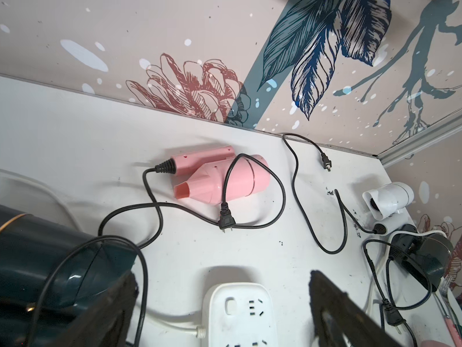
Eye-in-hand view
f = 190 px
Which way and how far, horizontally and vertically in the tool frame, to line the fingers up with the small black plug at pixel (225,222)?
7mm right, 122mm down.
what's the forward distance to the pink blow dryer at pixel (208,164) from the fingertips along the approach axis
209mm.
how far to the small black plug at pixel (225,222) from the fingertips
217mm.
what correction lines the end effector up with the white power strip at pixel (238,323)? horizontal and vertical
22mm right, 184mm down.
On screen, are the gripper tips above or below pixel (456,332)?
Above.
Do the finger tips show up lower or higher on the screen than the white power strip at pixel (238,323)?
Higher.
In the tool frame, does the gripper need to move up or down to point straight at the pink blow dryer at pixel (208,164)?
Down.
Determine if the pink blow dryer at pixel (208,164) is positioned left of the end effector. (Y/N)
Y.
